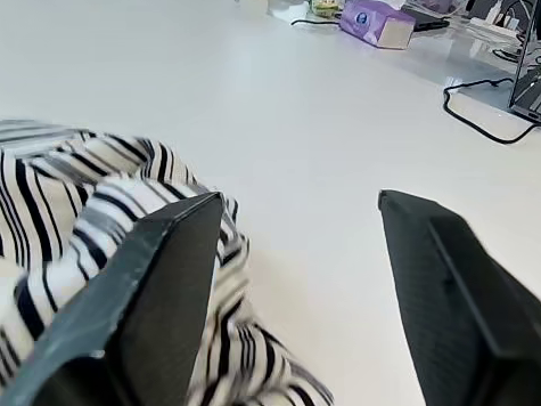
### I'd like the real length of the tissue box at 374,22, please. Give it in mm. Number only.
144

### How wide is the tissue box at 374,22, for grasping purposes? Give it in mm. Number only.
85

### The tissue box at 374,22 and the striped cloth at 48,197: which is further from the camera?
tissue box

